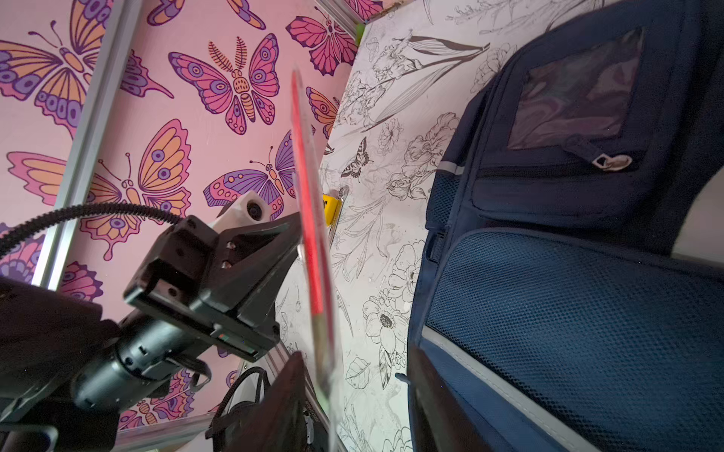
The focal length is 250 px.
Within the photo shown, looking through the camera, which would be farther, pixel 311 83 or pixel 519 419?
pixel 311 83

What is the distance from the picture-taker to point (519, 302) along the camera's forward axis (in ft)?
0.576

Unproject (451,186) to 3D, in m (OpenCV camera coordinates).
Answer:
(0.112, -0.037, 0.296)

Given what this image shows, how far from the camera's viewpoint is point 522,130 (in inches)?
9.13

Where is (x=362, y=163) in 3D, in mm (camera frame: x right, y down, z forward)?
(15, -102, 491)

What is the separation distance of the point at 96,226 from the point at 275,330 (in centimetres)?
47.8

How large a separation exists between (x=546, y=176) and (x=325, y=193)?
1.392ft

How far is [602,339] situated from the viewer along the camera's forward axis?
142 millimetres

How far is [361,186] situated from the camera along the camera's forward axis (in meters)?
0.478

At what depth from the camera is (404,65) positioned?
46.7cm

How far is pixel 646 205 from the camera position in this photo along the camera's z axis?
0.150m

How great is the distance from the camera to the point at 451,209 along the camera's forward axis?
0.276 m

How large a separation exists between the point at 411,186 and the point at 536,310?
0.251 metres

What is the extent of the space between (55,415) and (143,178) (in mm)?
411

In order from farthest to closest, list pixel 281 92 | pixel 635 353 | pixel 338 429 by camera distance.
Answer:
pixel 281 92
pixel 338 429
pixel 635 353

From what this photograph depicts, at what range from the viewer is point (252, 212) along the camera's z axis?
10.22 inches

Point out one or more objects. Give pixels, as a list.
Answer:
- yellow tape measure (331, 207)

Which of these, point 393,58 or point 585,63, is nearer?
point 585,63
